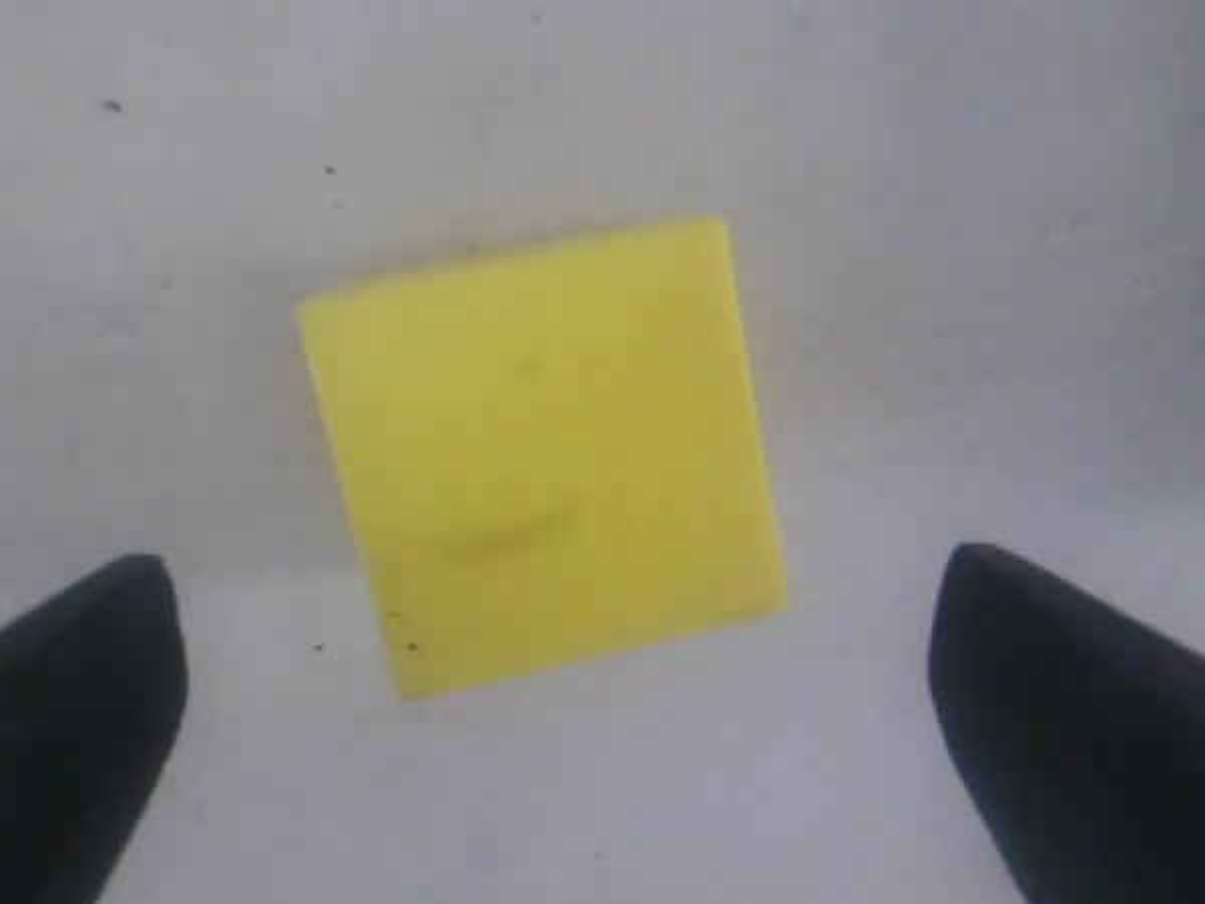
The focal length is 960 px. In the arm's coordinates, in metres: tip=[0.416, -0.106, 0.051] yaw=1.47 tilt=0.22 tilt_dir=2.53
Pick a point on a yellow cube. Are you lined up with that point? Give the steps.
Yellow cube: at (543, 422)
Spot straight below the gripper: (533, 623)
Error right in the image ≈ 0.001 m
Error up in the image ≈ 0.028 m
Image right, in the arm's axes = (cos(yaw), sin(yaw)) = (cos(1.47), sin(1.47)) = (0.101, 0.995)
Image up, in the arm's axes = (-sin(yaw), cos(yaw)) = (-0.995, 0.101)
Move = error right × image right + error up × image up = 0.001 × (0.101, 0.995) + 0.028 × (-0.995, 0.101) = (-0.028, 0.004) m
Target = tip + move = (0.416, -0.106) + (-0.028, 0.004) = (0.388, -0.102) m
Distance to move = √((-0.028)² + 0.004²) = 0.028 m
Lined up (within 0.02 m)? 0.028 ≥ 0.02, so no
